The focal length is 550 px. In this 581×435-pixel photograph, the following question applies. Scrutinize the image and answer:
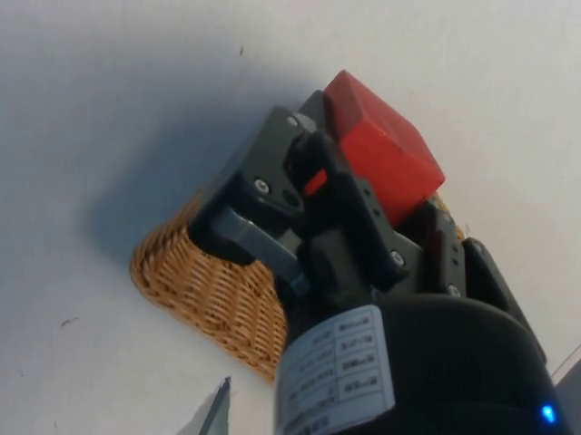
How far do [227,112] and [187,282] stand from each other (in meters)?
0.12

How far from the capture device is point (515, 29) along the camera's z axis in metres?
0.38

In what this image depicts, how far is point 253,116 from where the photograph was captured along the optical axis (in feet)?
1.20

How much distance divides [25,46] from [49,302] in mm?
190

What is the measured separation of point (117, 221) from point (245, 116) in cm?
11.6

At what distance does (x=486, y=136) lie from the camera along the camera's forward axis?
42.7 cm

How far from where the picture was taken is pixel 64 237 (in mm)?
383

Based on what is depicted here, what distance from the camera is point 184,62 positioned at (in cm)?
33.5

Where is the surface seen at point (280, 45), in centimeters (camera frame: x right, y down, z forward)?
(-0.7, -11.3, 34.4)

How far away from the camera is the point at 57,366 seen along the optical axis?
45.0 cm

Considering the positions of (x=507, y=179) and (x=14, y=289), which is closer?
(x=14, y=289)

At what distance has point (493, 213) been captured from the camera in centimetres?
47.7

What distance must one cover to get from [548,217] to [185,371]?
1.154ft

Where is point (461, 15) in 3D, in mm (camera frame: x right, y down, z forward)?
(110, -138, 363)

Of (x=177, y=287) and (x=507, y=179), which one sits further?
(x=507, y=179)

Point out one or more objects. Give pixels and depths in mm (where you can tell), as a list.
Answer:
- cube [386,154]
- basket [204,281]: 396 mm

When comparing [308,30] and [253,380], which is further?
[253,380]

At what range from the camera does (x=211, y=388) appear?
51.4cm
